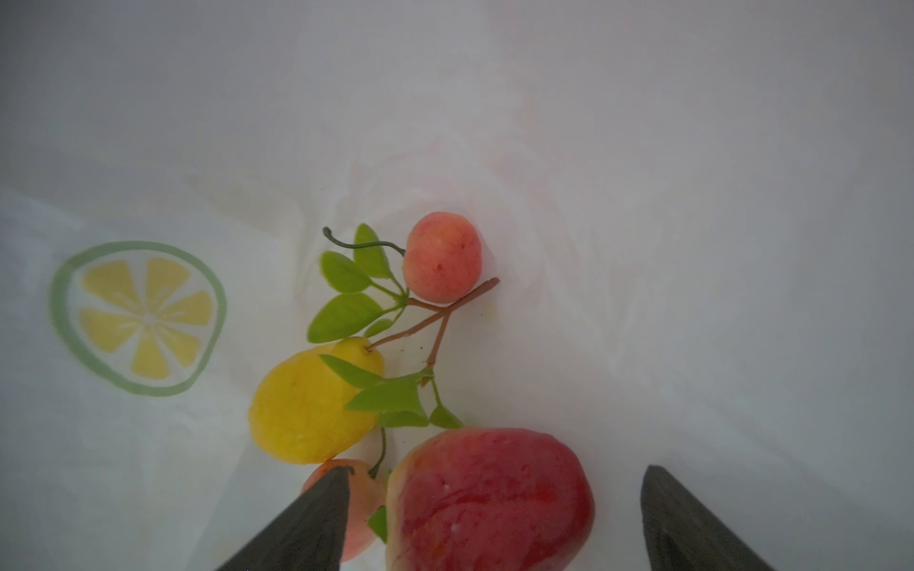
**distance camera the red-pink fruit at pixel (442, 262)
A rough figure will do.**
Around 14 centimetres.

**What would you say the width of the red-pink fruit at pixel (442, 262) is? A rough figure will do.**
The red-pink fruit at pixel (442, 262): about 4 centimetres.

